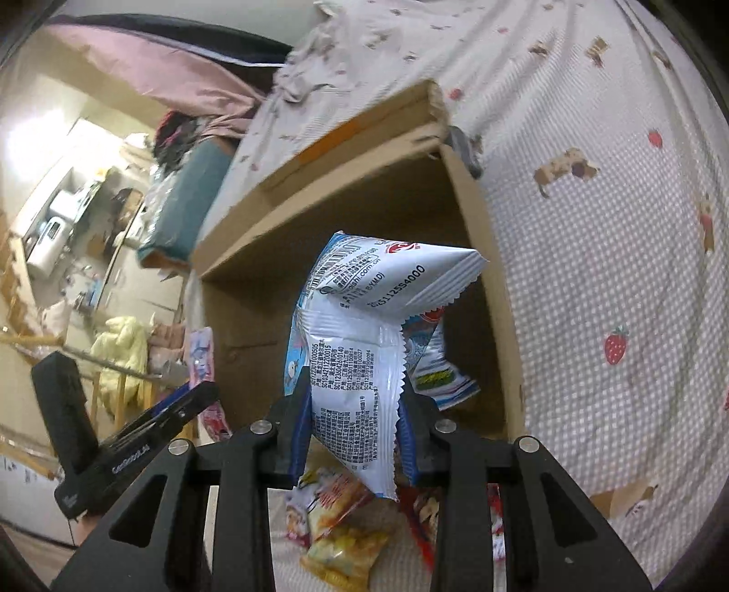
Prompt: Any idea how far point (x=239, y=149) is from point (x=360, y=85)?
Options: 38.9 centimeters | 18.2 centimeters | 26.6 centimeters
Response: 38.9 centimeters

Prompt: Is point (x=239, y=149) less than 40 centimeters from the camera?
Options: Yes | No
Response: No

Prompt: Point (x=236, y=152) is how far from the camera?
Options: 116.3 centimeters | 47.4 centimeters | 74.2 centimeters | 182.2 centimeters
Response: 74.2 centimeters

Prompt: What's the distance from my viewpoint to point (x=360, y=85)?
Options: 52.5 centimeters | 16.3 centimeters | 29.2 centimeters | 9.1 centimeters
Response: 52.5 centimeters

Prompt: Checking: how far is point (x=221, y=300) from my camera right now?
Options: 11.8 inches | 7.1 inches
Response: 11.8 inches

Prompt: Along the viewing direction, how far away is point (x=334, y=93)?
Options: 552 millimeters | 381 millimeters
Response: 552 millimeters

